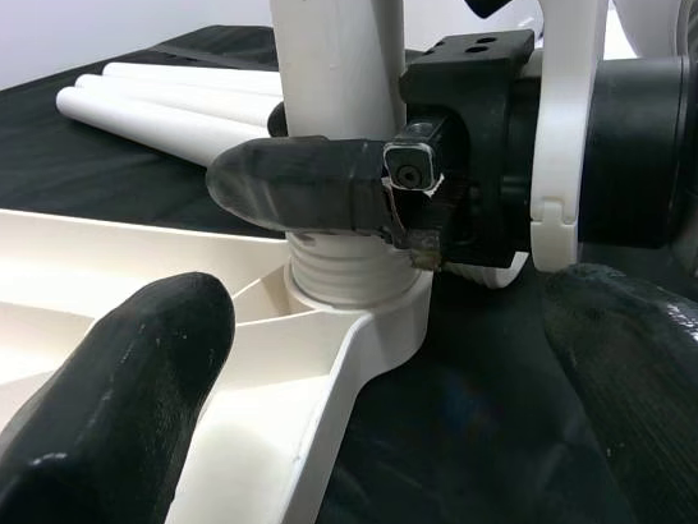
Tell me if the surface at column 152, row 371 is nearer to the camera than 0.099 meters. Format: JSON

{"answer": true}

Estimate the distance between the camera and the surface at column 593, row 417. (in meters) Format: JSON

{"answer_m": 0.082}

How long would a straight line from the surface at column 593, row 417 to the surface at column 152, row 371 be? (in meters) Format: JSON

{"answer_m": 0.067}

